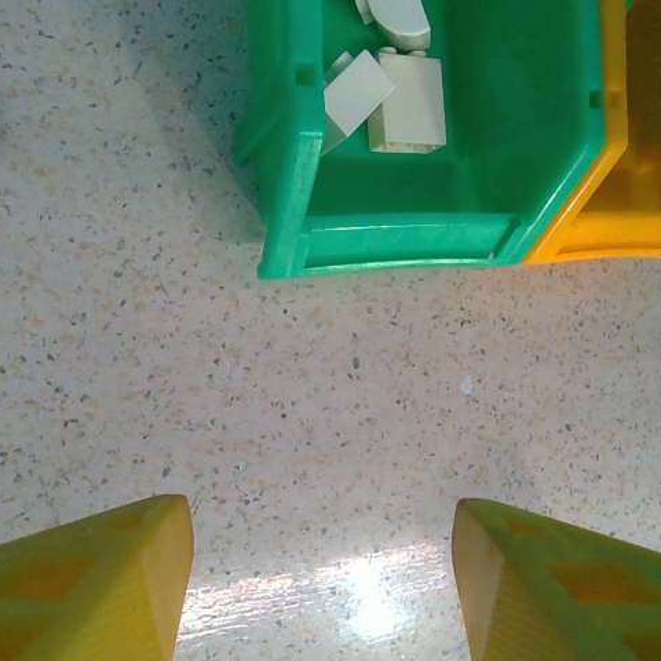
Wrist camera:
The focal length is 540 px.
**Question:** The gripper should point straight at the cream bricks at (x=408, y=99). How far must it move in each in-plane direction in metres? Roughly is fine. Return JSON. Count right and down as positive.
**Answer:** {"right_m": 0.04, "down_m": -0.06}

